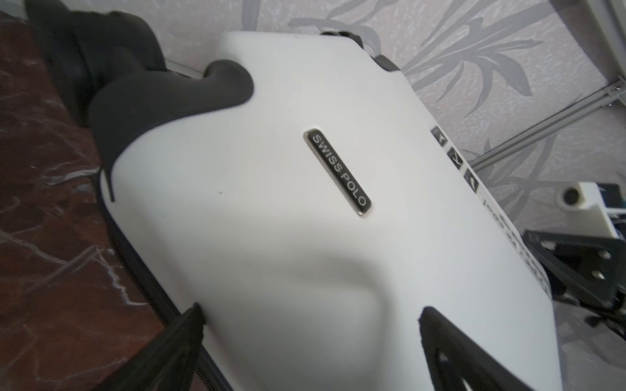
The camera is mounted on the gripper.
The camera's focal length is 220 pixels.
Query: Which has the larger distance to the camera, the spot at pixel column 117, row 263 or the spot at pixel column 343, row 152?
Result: The spot at pixel column 117, row 263.
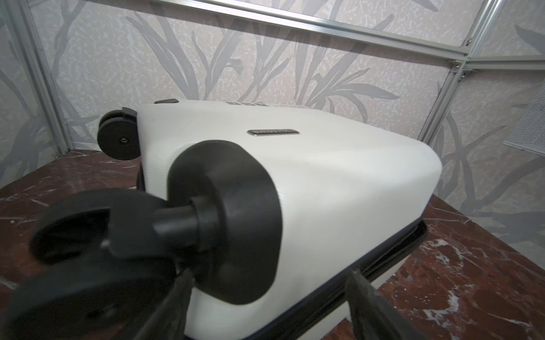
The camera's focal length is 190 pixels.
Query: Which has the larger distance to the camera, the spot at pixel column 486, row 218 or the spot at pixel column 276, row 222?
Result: The spot at pixel column 486, row 218.
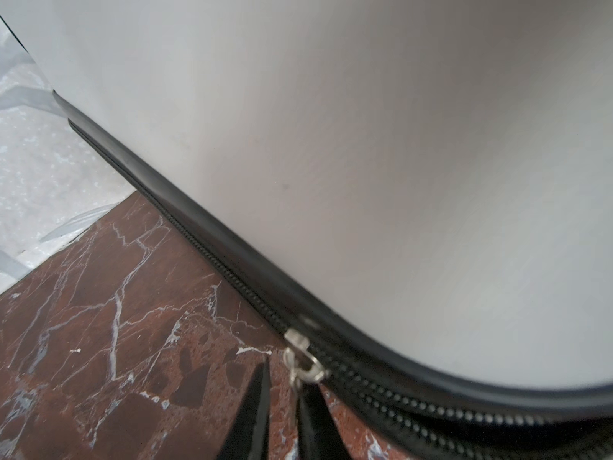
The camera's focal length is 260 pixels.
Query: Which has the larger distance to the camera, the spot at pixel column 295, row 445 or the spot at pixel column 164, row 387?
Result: The spot at pixel column 164, row 387.
